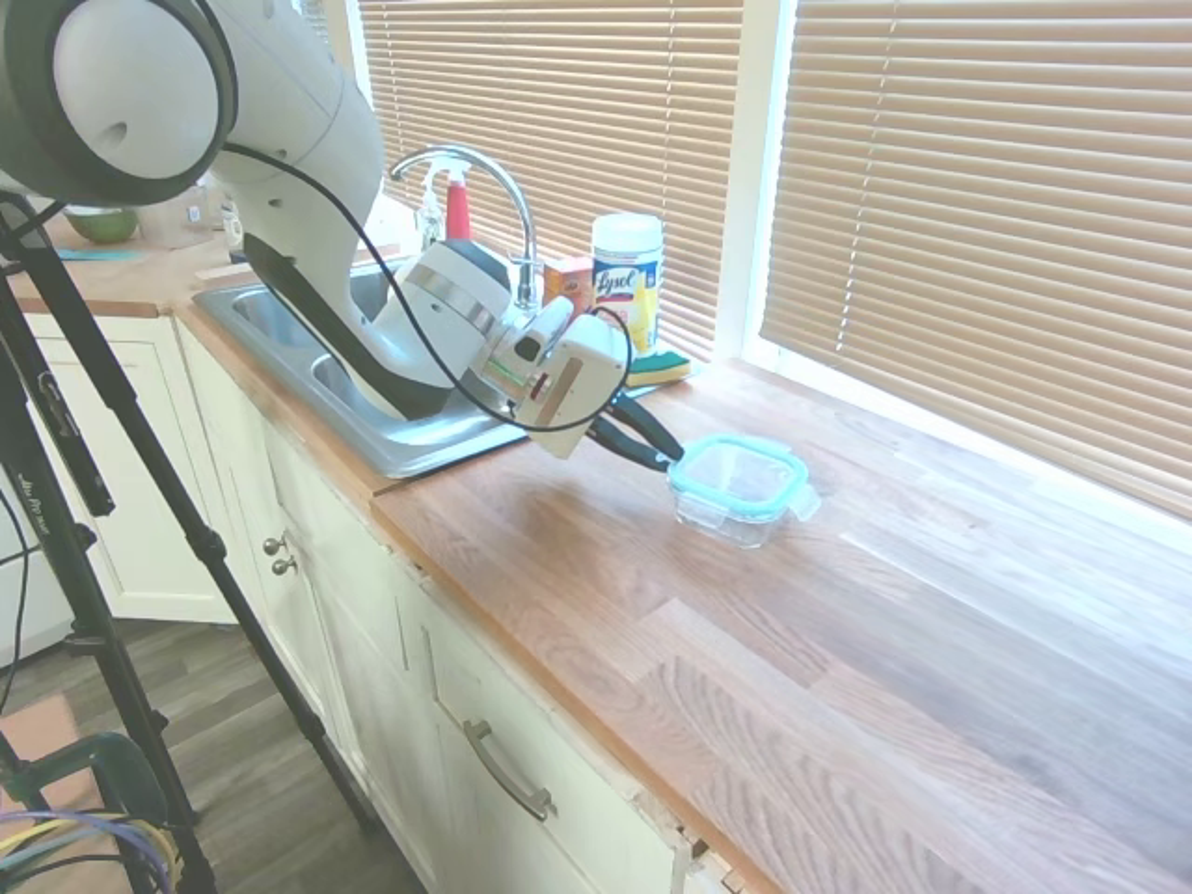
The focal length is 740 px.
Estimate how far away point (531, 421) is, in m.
0.85
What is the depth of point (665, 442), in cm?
78.0
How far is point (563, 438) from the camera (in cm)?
83.7
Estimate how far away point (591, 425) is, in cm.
81.0
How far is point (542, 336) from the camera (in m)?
0.71
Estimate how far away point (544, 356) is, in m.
0.74
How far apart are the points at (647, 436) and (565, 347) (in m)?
0.14
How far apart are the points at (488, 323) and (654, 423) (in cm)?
20.7
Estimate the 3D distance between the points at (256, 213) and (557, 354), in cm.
31.1
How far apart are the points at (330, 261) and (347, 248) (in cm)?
1.6
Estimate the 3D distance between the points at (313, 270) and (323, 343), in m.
0.10
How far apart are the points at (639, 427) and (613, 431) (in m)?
0.05
